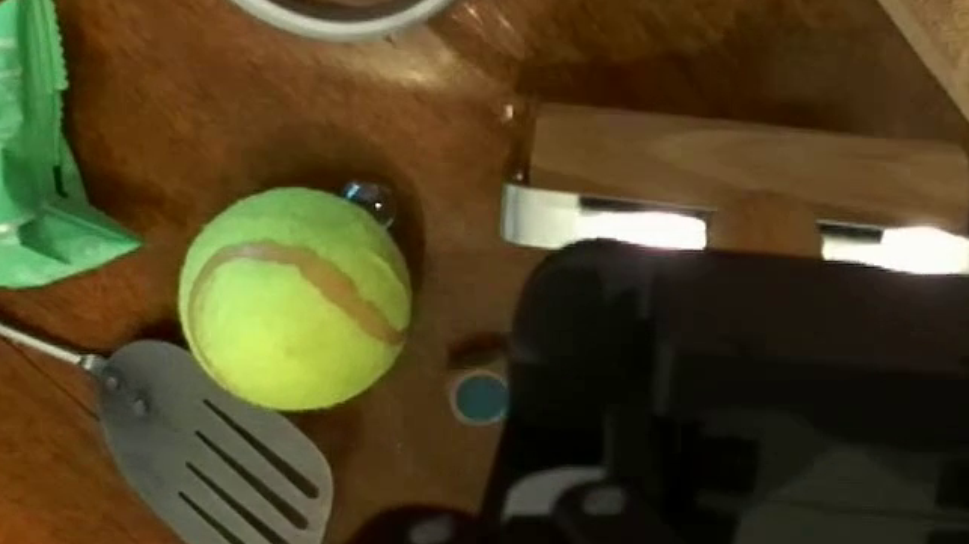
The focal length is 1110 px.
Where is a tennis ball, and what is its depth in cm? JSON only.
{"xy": [296, 291], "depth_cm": 29.1}
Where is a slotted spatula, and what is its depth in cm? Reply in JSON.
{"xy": [222, 464], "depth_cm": 34.2}
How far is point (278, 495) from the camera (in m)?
0.338
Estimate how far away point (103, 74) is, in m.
0.326
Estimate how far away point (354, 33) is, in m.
0.312
